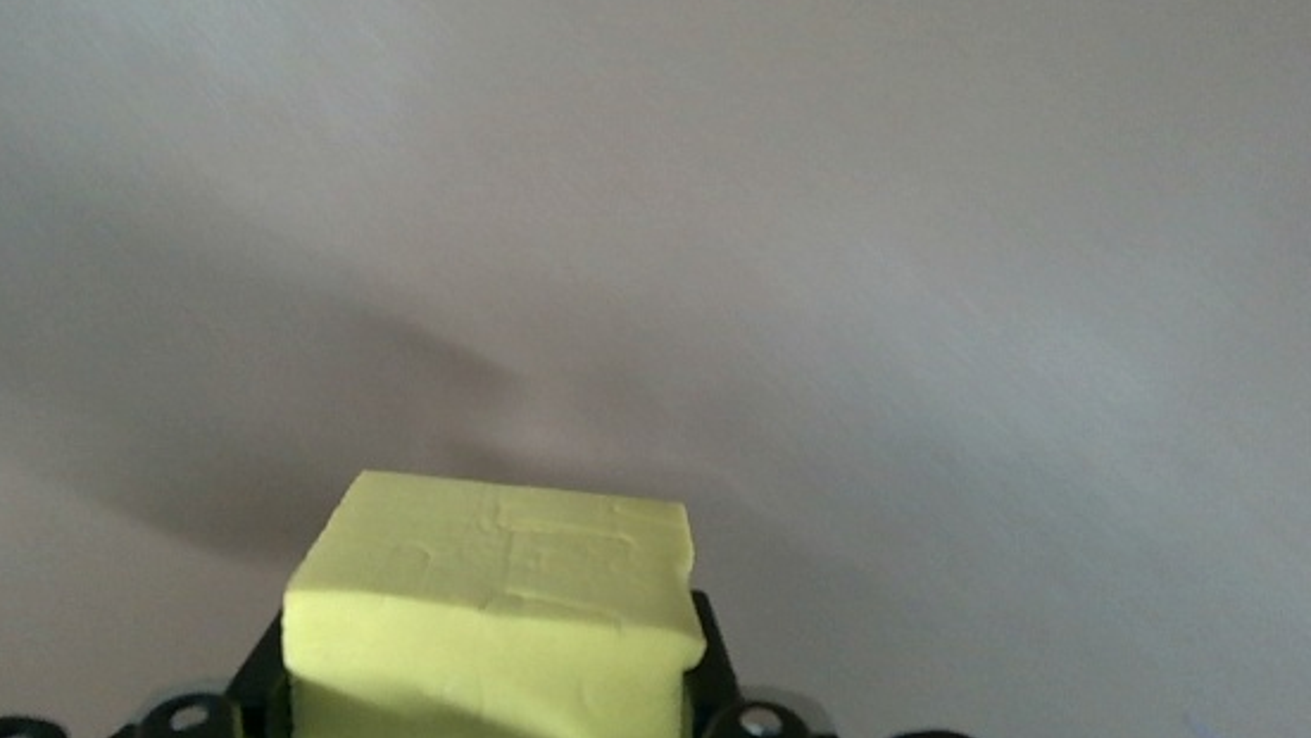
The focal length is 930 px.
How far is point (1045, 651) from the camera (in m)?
0.266
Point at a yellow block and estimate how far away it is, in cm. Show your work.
Position in the image: (493, 643)
Edges: (293, 671), (682, 704)
Span in pixels = √((682 - 293)² + (704 - 671)²) = 390 px
True span ≈ 5.5 cm
Depth = focal length · true span / span in pixels = 930 · 5.5 / 390 = 13.1 cm
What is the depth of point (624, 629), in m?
0.129
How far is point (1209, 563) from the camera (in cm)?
26.5
